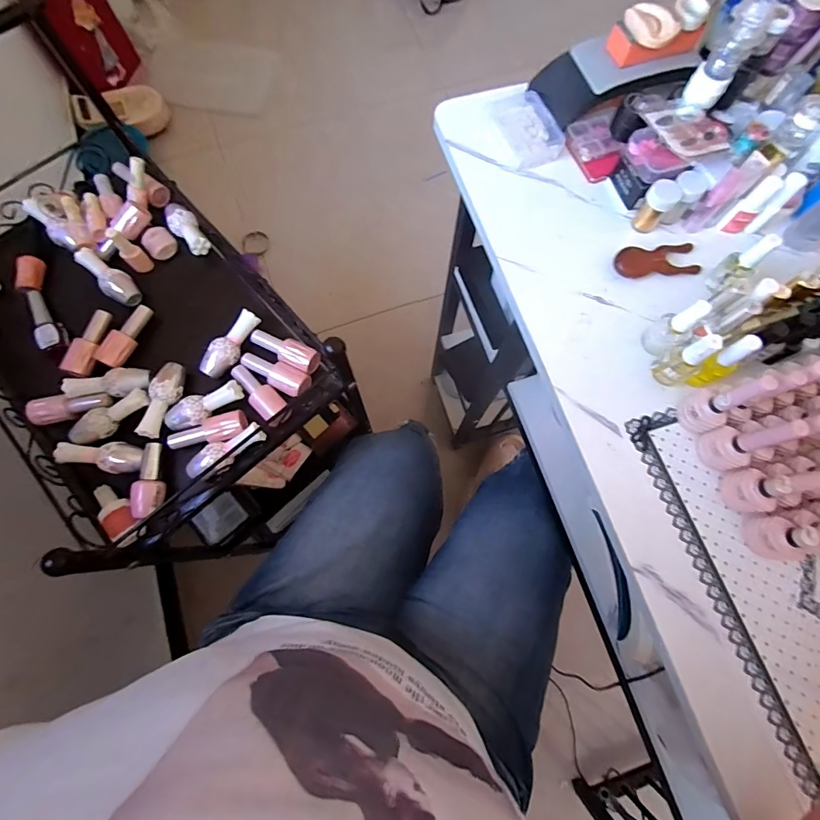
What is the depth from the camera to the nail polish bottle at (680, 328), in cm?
41.0
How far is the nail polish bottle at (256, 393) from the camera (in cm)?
51.3
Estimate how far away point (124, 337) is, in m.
0.527
